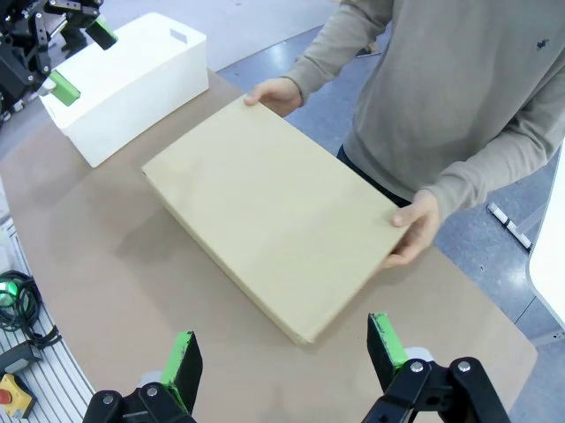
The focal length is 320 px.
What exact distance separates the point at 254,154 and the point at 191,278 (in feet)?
0.73

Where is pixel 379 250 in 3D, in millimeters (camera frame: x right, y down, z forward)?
(125, 42, 400)

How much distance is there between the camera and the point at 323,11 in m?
2.70

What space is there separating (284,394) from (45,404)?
1.822ft

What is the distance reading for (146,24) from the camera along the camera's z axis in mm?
654

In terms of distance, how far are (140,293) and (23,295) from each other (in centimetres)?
39.1

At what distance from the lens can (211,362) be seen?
43.8cm

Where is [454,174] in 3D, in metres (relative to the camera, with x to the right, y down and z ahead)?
(0.258, -0.065, 0.432)

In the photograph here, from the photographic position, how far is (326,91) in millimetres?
2165

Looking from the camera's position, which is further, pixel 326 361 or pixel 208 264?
pixel 208 264

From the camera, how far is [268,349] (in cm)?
45.1

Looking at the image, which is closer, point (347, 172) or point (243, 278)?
point (243, 278)

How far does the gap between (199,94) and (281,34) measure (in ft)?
7.18

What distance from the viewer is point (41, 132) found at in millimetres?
655

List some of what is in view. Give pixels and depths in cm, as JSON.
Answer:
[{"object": "box", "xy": [268, 212], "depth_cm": 42.1}]

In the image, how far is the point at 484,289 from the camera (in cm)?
140.5

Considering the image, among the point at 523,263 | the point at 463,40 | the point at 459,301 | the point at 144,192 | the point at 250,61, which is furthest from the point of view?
the point at 250,61

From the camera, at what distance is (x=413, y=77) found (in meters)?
0.48
